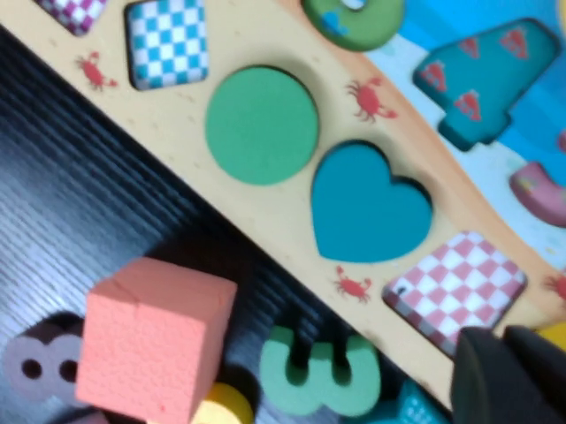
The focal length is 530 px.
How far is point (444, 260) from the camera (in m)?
0.147
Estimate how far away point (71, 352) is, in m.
0.171
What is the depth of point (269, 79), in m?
0.136
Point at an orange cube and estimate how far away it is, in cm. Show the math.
Position in the image: (151, 339)
Edges: (84, 325), (220, 356)
Size in the image = sqrt((220 - 84)**2 + (356 - 325)**2) = 139 px
Real size ~ 4.1 cm
Depth = focal length * real size / size in the image = 530 * 4.1 / 139 = 15.6 cm
